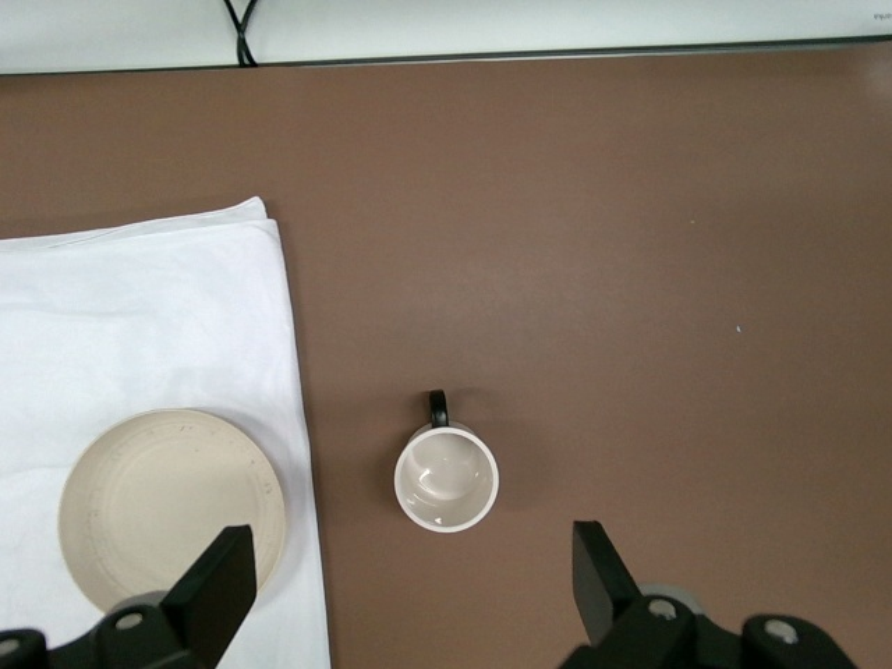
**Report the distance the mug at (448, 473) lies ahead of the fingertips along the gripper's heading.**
Depth-wise, along the approach, the mug at (448, 473) lies in front of the fingers by 39 centimetres.

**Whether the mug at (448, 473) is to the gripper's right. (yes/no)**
yes

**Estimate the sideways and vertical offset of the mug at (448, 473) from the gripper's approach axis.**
To line the gripper up with the mug at (448, 473) in its own frame, it should move 1 centimetre to the right and 13 centimetres down.

